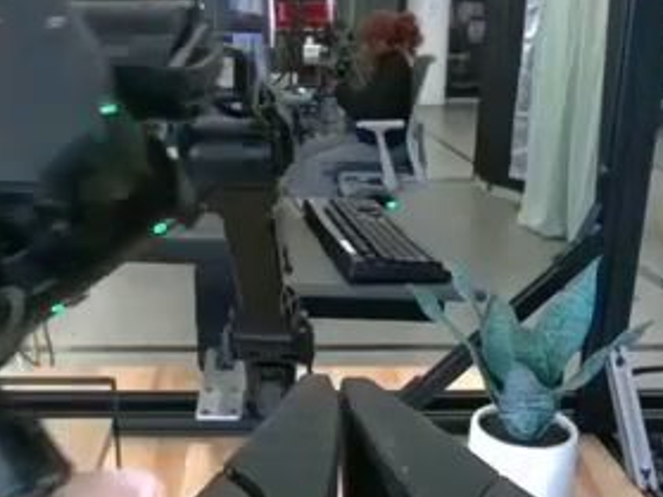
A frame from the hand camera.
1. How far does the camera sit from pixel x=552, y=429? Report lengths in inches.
Along the camera's viewing axis, pixel x=552, y=429 is 30.4 inches out.
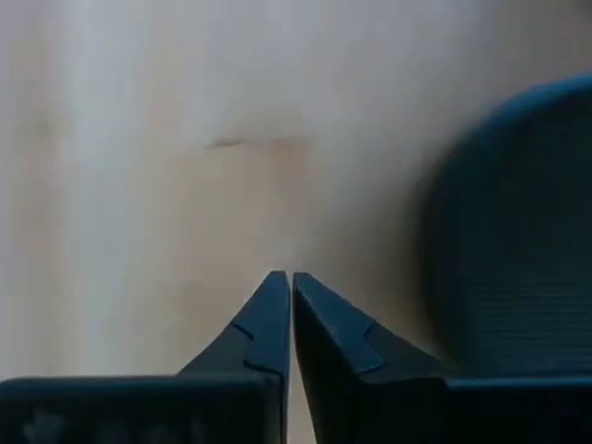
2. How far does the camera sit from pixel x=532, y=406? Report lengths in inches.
Along the camera's viewing axis, pixel x=532, y=406 is 1.5 inches out.
